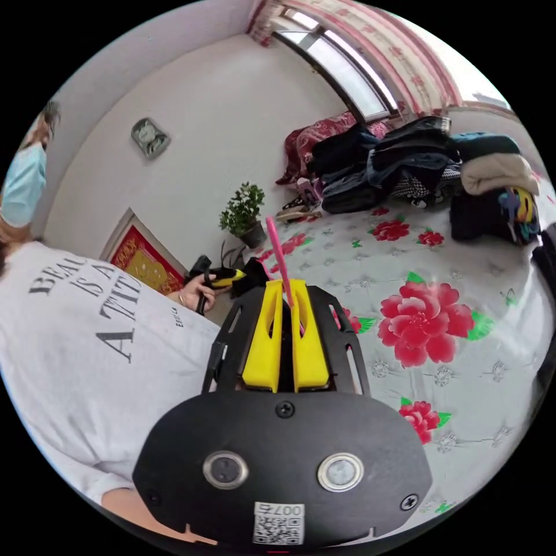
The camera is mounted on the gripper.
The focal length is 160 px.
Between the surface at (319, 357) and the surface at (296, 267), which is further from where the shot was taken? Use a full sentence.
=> When the surface at (296, 267) and the surface at (319, 357) are compared by camera distance, the farther is the surface at (296, 267).
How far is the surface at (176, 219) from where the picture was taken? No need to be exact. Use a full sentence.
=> The estimated depth of the surface at (176, 219) from the camera is 50 inches.
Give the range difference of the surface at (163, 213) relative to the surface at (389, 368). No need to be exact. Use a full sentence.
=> Taking the surface at (389, 368) as the reference, the surface at (163, 213) is farther away by 39 inches.
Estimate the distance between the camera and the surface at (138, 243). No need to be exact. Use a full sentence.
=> The distance between the lens and the surface at (138, 243) is 54 inches.
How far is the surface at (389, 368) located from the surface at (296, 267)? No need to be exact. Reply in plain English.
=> Straight-line distance, the surface at (389, 368) to the surface at (296, 267): 19 inches.
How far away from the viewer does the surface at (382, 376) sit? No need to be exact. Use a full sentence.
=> The surface at (382, 376) sits 9 inches from the camera.
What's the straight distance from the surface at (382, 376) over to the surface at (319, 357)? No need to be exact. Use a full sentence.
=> Between the surface at (382, 376) and the surface at (319, 357), the distance is 10 inches.
